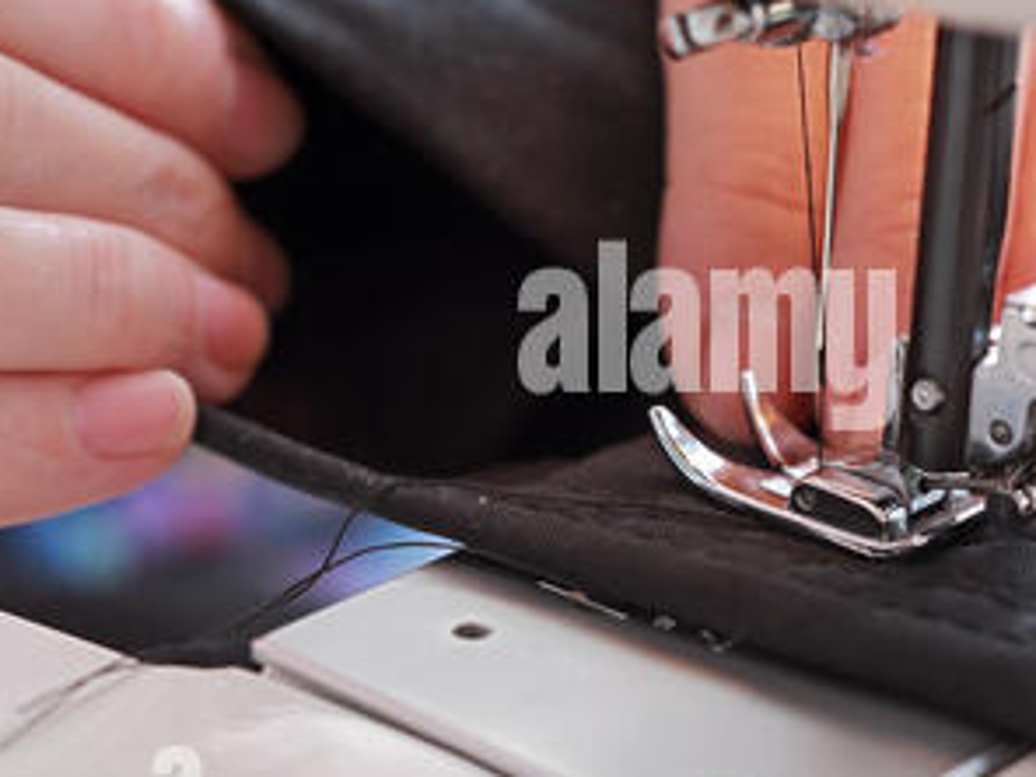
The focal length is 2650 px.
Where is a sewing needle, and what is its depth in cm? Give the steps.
Position in the image: (831, 183)
Opposite edges: (817, 383), (841, 43)
Size in pixels = √((841 − 817)² + (383 − 43)²) = 341 px
Physical size ≈ 2.9 cm
Distance = focal length × physical size / size in pixels = 2650 × 2.9 / 341 = 22.5 cm
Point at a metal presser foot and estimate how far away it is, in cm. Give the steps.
Position in the image: (953, 341)
Opposite edges: (876, 19), (974, 523)
Size in pixels = √((974 − 876)² + (523 − 19)²) = 513 px
Physical size ≈ 4.3 cm
Distance = focal length × physical size / size in pixels = 2650 × 4.3 / 513 = 22.2 cm
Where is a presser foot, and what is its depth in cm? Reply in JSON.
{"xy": [995, 442], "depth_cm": 22.5}
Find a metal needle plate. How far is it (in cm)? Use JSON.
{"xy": [635, 719], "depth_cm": 21.2}
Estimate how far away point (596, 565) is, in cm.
22.5
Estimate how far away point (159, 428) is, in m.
0.262
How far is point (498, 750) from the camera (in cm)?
20.9
